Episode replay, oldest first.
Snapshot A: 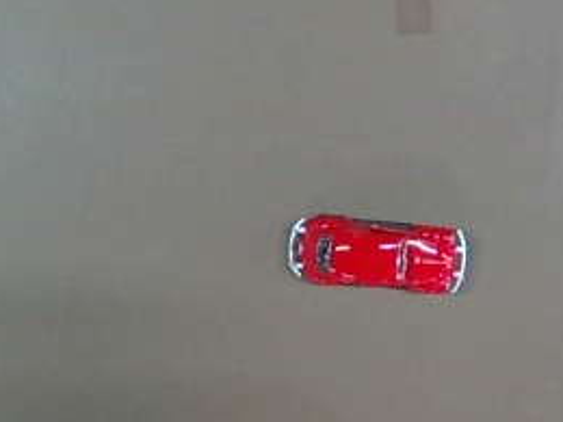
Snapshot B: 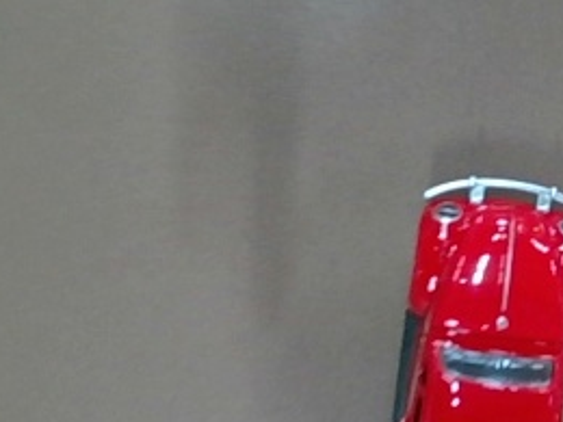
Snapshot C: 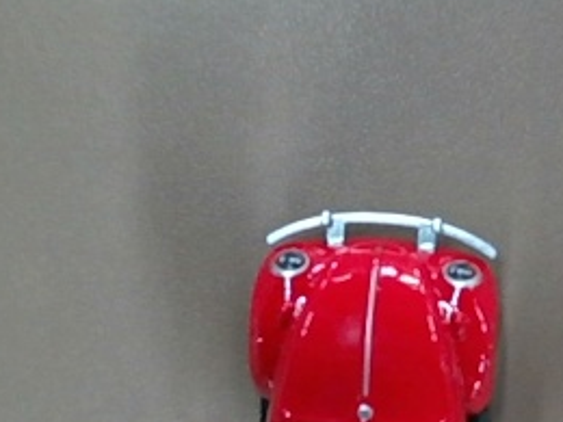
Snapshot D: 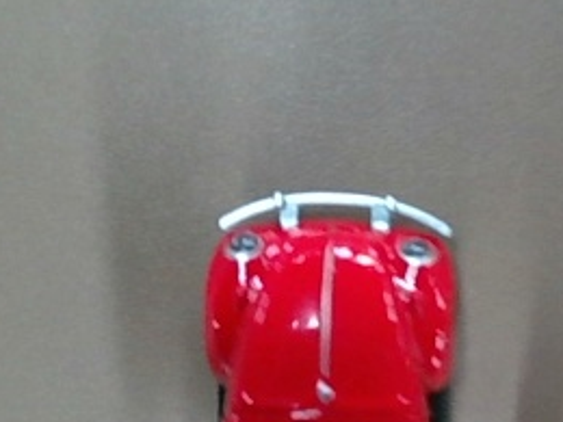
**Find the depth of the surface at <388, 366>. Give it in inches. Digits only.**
5.3

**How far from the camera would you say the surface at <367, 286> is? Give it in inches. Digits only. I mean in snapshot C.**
5.4

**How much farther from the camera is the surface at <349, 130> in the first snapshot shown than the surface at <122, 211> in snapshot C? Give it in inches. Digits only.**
15.5

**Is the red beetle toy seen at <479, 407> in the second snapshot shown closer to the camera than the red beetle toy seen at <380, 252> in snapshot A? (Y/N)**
Y

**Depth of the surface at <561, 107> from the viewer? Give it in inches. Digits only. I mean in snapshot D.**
6.1

